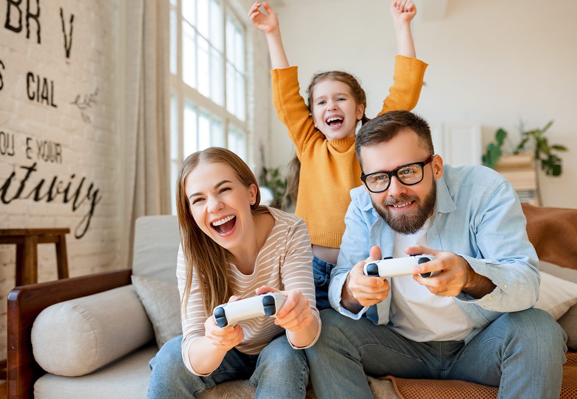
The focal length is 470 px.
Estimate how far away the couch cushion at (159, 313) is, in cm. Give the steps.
Edges: (133, 275), (162, 345)
True span ≈ 30.7 cm
Span in pixels = sqrt((162 - 133)^2 + (345 - 275)^2) = 76 px
Distance = focal length * true span / span in pixels = 470 * 30.7 / 76 = 189.9 cm
